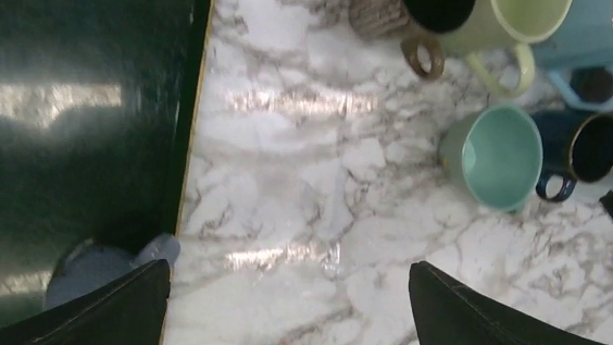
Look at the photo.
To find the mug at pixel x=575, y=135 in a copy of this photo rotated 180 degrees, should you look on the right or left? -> Left
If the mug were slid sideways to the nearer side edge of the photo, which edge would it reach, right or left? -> Right
